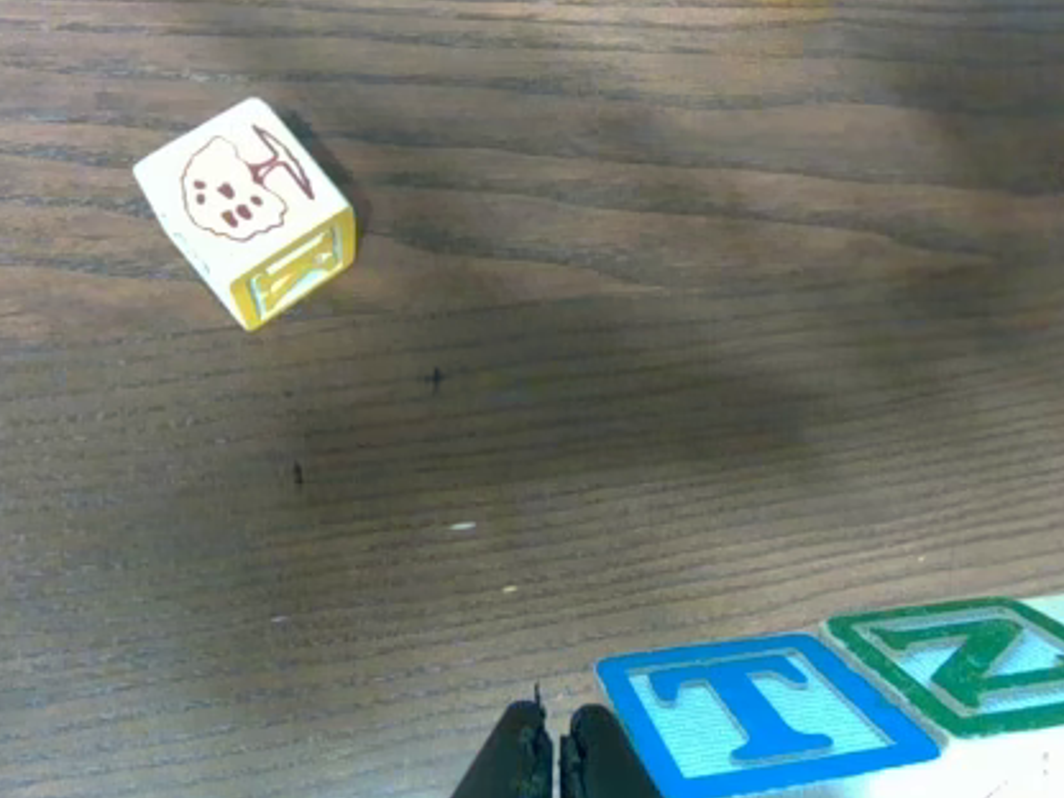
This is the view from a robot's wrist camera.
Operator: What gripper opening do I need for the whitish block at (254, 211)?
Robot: 0.03 m
